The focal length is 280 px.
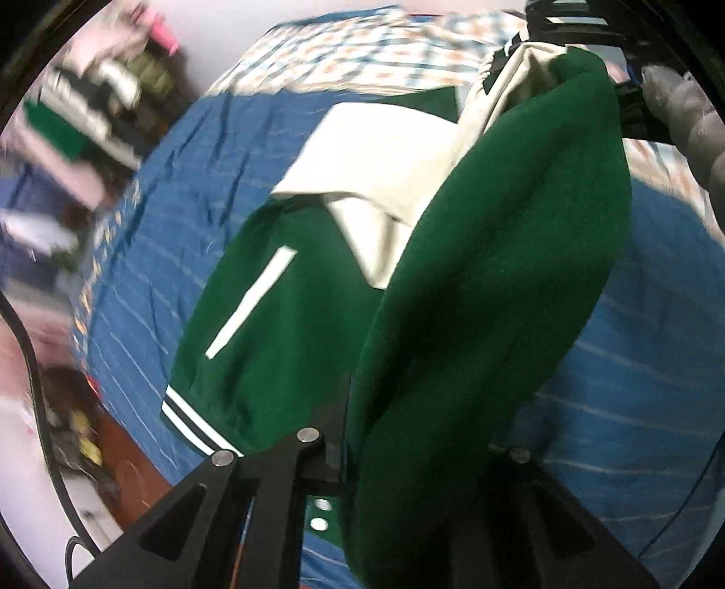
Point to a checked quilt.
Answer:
[362, 49]

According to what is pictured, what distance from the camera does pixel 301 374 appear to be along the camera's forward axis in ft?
0.853

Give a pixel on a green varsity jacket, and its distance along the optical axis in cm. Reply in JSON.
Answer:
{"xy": [281, 326], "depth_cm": 28.7}

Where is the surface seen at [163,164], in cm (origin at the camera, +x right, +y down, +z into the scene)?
(-50.6, -35.3, 50.0)

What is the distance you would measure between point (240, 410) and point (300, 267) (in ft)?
0.565

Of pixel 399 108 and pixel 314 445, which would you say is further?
pixel 399 108

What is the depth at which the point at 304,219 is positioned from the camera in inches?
13.16

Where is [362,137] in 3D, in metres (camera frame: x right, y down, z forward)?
(-0.002, -0.237, 0.344)

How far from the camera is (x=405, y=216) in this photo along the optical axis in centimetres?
30.0

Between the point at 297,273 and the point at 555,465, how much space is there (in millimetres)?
348

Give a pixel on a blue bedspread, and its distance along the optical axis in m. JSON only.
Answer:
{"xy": [181, 190], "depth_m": 0.443}

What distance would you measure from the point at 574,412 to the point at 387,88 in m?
0.580

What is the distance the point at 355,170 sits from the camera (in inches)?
13.00

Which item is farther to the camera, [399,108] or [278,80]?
[278,80]

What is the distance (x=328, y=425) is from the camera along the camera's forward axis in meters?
0.080

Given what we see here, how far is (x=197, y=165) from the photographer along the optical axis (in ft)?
1.499

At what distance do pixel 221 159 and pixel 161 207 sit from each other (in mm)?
166

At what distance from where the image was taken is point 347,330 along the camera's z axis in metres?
0.269

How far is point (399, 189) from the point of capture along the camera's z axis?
31.1cm

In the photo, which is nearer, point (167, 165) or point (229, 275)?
point (229, 275)
